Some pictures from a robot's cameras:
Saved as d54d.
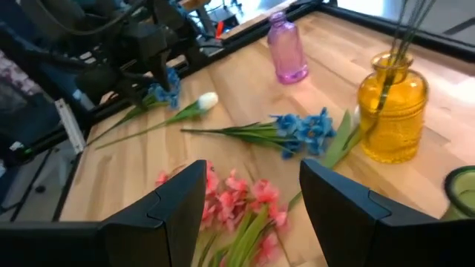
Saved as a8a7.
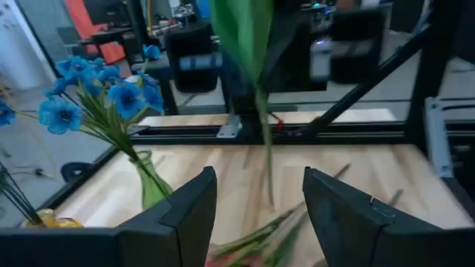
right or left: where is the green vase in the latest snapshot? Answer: left
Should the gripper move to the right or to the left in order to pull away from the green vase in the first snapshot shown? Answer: left
